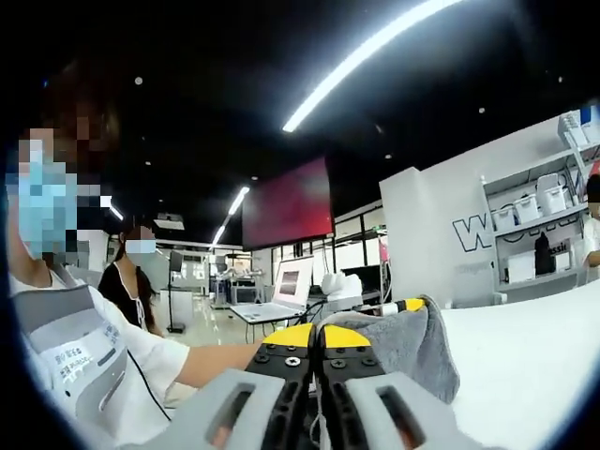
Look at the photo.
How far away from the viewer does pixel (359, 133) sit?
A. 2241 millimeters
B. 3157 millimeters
A
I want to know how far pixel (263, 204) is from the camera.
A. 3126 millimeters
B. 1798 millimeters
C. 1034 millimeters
C
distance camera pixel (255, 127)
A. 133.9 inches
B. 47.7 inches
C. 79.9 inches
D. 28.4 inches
C
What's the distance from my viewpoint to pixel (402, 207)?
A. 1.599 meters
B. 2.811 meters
B
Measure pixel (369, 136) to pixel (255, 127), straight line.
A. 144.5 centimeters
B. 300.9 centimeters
A
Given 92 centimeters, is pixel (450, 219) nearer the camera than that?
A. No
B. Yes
A
